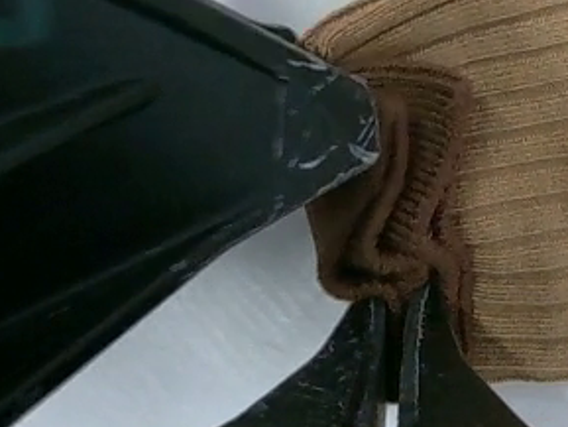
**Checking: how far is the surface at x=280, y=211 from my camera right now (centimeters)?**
I'd estimate 10 centimeters.

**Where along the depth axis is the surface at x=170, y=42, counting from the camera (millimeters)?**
Roughly 87 millimeters.

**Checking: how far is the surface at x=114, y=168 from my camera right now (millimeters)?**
The surface at x=114, y=168 sits about 88 millimeters away.

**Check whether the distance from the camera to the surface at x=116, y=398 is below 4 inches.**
no

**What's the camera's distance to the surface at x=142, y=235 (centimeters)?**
Around 9 centimeters.

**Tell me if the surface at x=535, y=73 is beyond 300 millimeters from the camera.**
no

